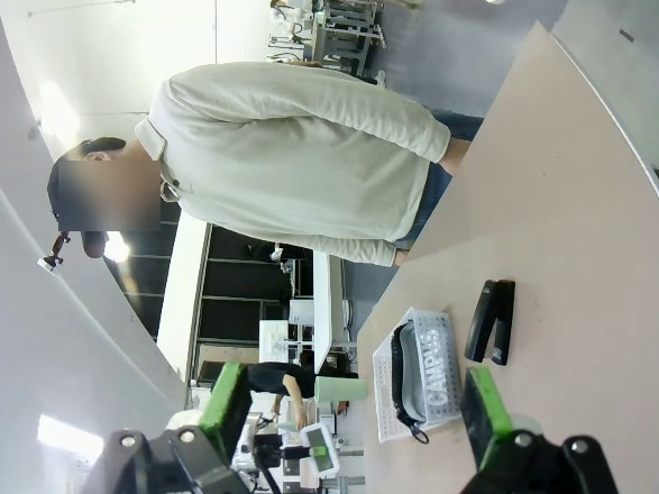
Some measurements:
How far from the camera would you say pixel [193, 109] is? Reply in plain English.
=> Pixel [193, 109] sits 0.77 m from the camera.
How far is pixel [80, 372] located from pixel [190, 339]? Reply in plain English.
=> A string stretched from pixel [80, 372] to pixel [190, 339] would measure 2.62 m.
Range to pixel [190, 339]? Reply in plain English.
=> From the lens, pixel [190, 339] is about 5.03 m away.
